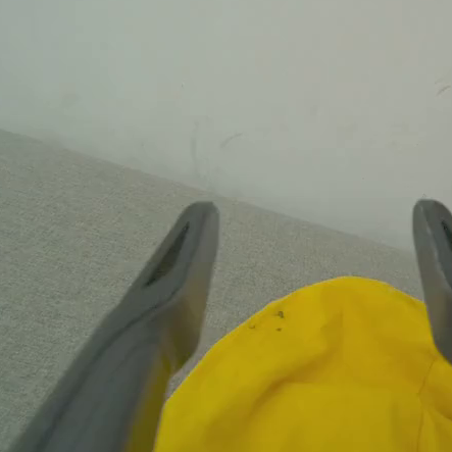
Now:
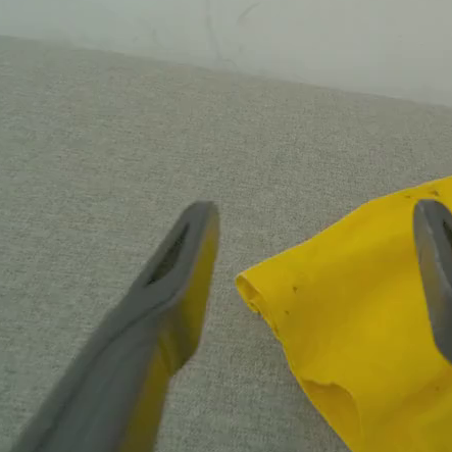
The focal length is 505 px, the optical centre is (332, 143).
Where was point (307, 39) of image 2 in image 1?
[281, 170]
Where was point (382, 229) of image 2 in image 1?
[322, 356]
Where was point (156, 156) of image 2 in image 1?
[127, 264]
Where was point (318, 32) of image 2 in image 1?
[292, 165]
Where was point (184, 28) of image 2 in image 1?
[169, 145]
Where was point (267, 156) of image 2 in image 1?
[228, 276]
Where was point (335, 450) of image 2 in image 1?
out of view
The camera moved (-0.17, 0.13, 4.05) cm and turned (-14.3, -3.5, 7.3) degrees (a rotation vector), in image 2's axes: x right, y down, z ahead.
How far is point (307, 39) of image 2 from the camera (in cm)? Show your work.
Match in image 1: (281, 170)
Lens distortion: small
Without the rotation = (281, 170) rotated by (14.3, 3.5, -7.3) degrees = (307, 48)
Parallax in y = 48 − 39 = 9 px, too small to triangulate
Depth by eye ≈ 51.4 cm
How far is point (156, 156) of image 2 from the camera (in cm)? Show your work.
Match in image 1: (127, 264)
Lens distortion: small
Without the rotation = (127, 264) rotated by (14.3, 3.5, -7.3) degrees = (176, 156)
Parallax in x = 176 − 156 = 20 px
Pixels from centre = 176 − 332 = -156 px
Depth = (focal length × move right − pixels from centre × move ahead) ÷ parallax = (505 × (-0.17) − (-156) × 4.05) ÷ 20 = (-85.85 − (-631.8)) ÷ 20 = 545.95 ÷ 20 = 27.3 cm
